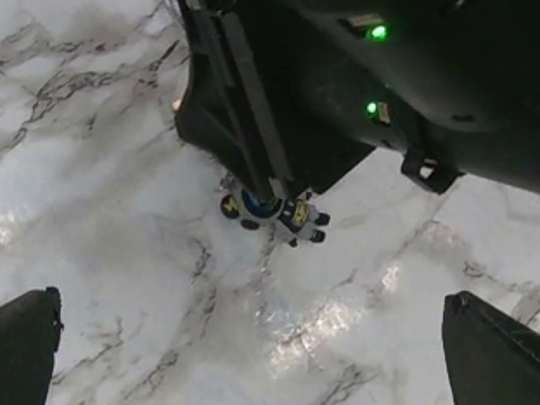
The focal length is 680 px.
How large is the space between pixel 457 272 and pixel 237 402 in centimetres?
13.9

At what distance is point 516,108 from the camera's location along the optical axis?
13.4 centimetres

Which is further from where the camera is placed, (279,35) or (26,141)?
(26,141)

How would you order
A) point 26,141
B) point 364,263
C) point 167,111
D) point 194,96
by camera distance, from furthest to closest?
point 364,263, point 167,111, point 26,141, point 194,96

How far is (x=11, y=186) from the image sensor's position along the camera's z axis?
0.307 m

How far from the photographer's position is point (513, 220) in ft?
1.257

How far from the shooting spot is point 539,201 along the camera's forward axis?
38.9cm

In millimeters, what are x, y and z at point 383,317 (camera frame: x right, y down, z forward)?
(60, 61, 355)

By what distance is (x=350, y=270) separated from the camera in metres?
0.352

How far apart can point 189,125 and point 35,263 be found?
95 millimetres

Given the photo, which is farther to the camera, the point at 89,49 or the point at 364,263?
the point at 364,263

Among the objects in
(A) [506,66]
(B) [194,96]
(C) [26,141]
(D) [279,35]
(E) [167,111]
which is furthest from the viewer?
(E) [167,111]

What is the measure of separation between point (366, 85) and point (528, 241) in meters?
0.232

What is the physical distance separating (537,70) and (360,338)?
24.4 cm

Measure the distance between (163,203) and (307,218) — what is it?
0.071 meters

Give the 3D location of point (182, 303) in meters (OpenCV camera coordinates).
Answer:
(-0.042, 0.049, 0.325)

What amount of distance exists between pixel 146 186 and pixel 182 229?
27 mm

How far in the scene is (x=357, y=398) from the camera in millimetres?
347

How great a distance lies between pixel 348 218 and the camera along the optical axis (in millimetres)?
353

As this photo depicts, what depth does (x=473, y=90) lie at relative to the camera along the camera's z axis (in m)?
0.129

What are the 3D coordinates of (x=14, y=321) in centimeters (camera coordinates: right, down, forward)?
(-4.7, 2.2, 12.5)

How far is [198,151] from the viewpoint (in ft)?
1.092

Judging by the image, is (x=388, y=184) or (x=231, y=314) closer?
(x=231, y=314)
